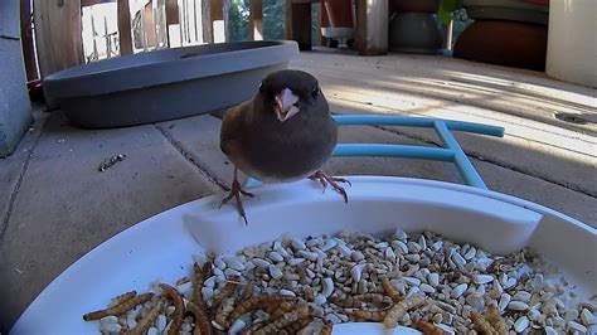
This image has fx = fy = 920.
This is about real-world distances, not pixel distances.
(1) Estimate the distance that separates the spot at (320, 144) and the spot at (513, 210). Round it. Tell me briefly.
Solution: About 11cm, straight-line.
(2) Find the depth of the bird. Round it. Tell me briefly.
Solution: Looks like 52cm.
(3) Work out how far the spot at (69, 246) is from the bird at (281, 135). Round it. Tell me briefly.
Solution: Around 14cm, point to point.
